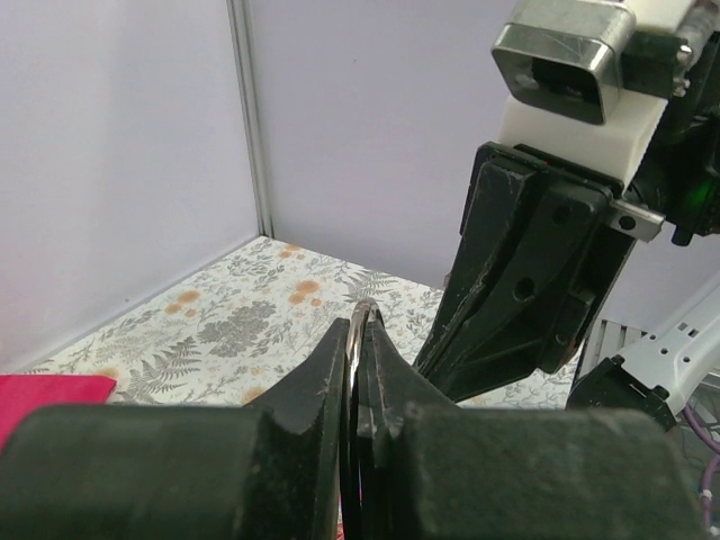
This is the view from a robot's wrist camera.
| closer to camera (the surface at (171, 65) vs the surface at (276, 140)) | the surface at (171, 65) |
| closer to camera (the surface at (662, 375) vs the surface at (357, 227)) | the surface at (662, 375) |
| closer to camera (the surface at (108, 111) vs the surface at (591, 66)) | the surface at (591, 66) |
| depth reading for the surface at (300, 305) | 785 mm |
